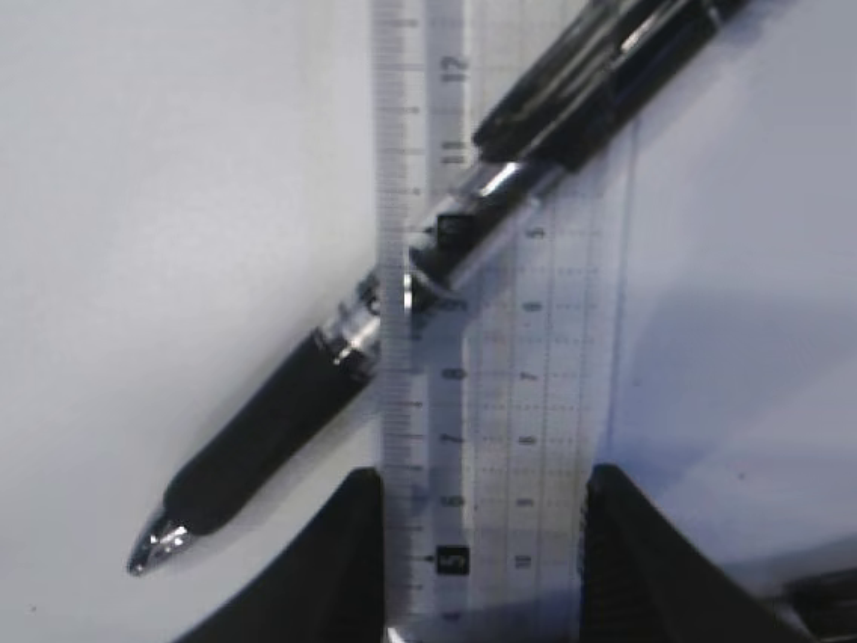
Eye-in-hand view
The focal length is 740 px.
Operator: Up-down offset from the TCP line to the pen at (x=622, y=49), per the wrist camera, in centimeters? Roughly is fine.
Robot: Up by 7 centimetres.
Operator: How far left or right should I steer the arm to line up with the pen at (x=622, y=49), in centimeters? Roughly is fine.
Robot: Right by 2 centimetres.
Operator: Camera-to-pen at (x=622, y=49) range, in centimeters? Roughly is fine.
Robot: 10 centimetres.
